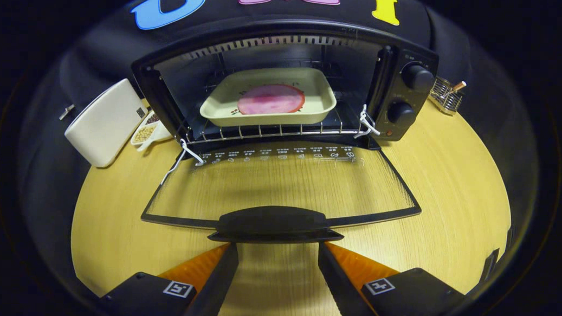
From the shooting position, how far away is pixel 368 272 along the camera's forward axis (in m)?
0.077

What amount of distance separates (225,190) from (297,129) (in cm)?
12.4

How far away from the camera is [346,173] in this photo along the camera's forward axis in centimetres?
21.3

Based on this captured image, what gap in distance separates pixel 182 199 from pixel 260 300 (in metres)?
0.169

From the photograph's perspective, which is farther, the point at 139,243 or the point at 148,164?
the point at 148,164

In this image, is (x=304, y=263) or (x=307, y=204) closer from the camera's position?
(x=304, y=263)

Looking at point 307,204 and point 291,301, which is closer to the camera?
point 291,301

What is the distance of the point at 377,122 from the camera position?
0.188 m

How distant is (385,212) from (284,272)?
135 mm

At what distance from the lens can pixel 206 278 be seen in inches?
2.94

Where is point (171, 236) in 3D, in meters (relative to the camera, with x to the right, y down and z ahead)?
(-0.134, 0.106, 0.166)

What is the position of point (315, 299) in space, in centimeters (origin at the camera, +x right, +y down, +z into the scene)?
(3.5, 15.3, 11.4)

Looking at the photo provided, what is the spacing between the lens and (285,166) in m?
0.225

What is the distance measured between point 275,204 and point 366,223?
10.5 cm

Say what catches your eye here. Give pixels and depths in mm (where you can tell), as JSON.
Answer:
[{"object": "white box", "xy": [105, 122]}, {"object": "little wire basket", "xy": [446, 97]}, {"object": "wire rack", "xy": [271, 130]}, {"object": "wooden table", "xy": [466, 191]}, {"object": "black toaster oven", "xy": [401, 90], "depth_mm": 143}, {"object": "cream dish", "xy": [271, 104]}]

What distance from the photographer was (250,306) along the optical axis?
11.1 cm

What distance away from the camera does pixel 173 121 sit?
0.605 ft

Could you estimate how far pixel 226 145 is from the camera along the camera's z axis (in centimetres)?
24.8
